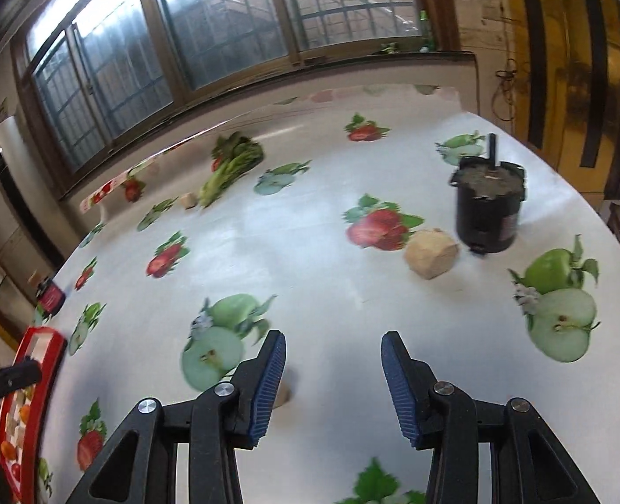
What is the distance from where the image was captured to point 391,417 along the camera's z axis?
0.125m

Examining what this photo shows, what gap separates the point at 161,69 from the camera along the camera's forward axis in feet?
3.616

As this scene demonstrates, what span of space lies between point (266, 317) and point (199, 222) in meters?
0.215

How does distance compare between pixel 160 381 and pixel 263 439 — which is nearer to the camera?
pixel 263 439

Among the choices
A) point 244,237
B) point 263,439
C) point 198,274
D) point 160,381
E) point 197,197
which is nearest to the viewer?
point 263,439

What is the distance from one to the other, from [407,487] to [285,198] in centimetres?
31.3

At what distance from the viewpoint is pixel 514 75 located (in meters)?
0.734

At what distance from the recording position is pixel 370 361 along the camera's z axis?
15.5 cm

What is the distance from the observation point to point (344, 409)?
13.7 cm

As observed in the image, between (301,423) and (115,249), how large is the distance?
46.1 cm

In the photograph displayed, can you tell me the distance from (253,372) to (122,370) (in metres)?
0.216

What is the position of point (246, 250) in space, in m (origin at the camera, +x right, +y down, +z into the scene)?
(-0.066, -0.002, 0.274)

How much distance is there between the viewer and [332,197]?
0.999 ft

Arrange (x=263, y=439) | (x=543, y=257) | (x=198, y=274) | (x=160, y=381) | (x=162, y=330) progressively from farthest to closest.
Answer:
(x=198, y=274)
(x=162, y=330)
(x=160, y=381)
(x=543, y=257)
(x=263, y=439)

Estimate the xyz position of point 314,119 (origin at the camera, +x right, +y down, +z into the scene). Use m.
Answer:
(0.005, -0.244, 0.454)

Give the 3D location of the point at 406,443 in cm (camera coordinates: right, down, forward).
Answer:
(5.0, 10.2, 11.1)

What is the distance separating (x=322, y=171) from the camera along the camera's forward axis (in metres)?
0.361

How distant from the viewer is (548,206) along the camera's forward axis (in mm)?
169

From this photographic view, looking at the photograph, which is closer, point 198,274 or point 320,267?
point 320,267

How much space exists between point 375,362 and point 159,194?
555mm

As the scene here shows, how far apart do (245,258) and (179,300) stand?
0.265ft

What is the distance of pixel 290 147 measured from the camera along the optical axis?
45.5cm

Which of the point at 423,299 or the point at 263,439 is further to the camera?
the point at 423,299
